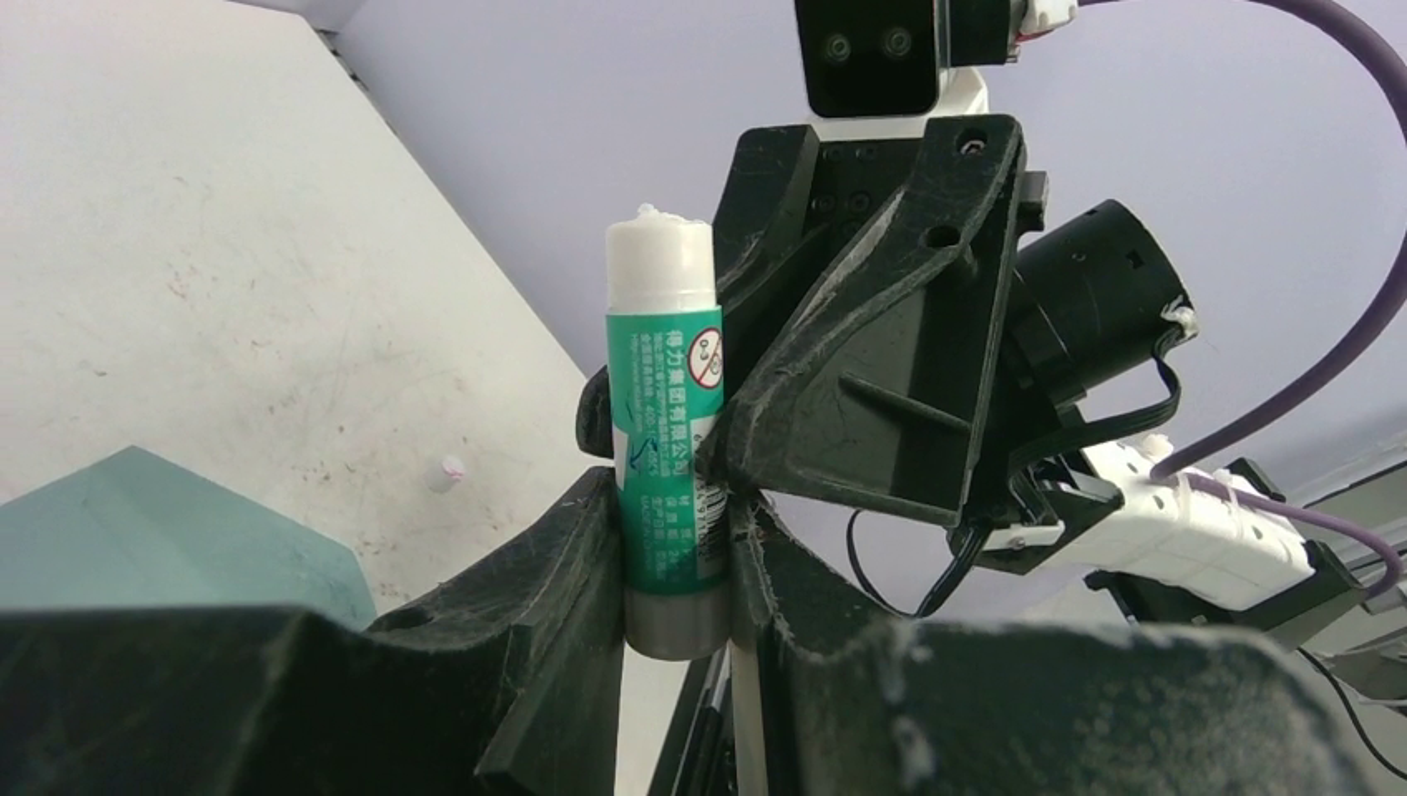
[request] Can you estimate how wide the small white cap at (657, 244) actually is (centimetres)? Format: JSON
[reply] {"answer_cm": 1.7}
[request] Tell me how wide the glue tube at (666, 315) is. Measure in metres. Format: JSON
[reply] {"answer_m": 0.016}
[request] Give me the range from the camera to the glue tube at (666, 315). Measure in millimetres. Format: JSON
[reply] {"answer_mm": 113}
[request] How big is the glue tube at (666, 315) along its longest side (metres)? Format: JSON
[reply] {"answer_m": 0.075}
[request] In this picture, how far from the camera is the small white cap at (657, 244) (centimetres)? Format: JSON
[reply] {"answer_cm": 11.3}
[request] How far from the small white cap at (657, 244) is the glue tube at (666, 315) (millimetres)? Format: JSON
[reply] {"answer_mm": 11}
